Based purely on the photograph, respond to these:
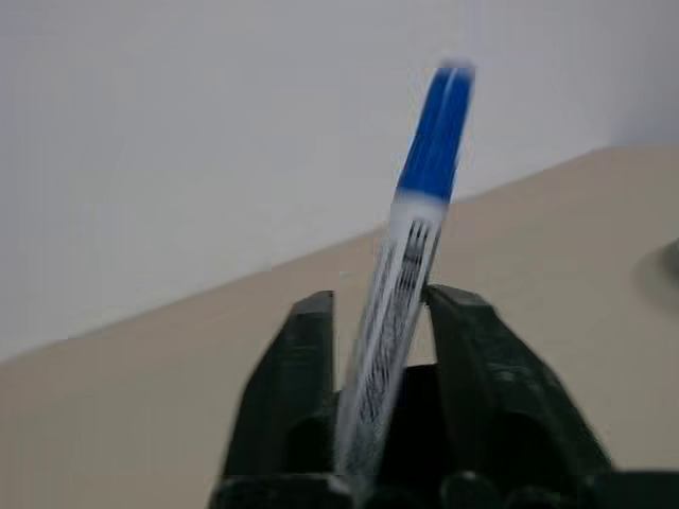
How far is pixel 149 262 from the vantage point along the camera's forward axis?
55.8 cm

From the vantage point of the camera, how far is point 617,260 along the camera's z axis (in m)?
0.410

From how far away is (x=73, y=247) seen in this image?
0.523 m

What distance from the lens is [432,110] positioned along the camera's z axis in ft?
0.343

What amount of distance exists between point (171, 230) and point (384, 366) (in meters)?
0.514

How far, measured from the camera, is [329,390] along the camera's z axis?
6.5cm

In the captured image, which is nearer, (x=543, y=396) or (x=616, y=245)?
(x=543, y=396)

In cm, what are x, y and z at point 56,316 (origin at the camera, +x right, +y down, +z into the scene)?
(-37.3, 7.9, 54.8)

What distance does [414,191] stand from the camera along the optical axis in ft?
0.323

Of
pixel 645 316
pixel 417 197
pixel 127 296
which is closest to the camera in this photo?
pixel 417 197

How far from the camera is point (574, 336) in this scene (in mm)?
329

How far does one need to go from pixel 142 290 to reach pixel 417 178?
0.553 meters

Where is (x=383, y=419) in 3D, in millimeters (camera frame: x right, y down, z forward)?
(11, 39, 101)

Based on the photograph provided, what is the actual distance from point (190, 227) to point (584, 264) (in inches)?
18.49

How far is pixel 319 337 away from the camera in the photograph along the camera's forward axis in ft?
0.260

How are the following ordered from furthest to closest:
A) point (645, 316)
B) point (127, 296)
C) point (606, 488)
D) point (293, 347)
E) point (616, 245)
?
point (127, 296) > point (616, 245) > point (645, 316) > point (293, 347) > point (606, 488)

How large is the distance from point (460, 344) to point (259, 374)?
3.6 cm

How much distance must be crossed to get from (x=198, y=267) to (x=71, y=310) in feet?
0.565

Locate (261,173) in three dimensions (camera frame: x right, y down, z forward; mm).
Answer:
(-105, -113, 567)

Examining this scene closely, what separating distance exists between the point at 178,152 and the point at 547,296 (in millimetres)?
451

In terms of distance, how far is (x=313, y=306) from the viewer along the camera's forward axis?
0.323 ft

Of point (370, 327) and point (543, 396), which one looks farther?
point (370, 327)
